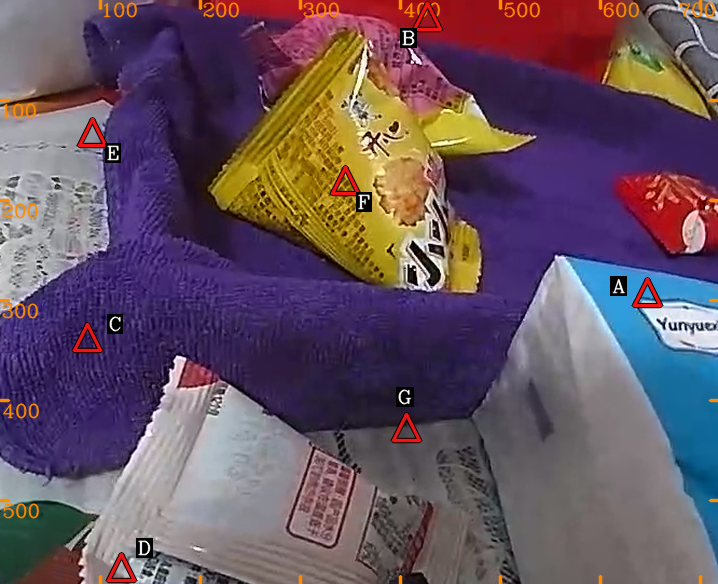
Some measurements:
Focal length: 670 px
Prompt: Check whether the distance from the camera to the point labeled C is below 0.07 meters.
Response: Nope

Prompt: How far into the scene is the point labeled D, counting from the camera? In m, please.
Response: 0.087 meters

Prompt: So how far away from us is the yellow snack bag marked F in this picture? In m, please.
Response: 0.180 meters

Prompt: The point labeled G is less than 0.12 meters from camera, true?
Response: Nope

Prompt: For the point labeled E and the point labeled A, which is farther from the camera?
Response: The point labeled E

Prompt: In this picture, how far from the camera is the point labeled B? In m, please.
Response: 0.311 meters

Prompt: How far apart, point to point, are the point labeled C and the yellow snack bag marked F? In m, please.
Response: 0.085 meters

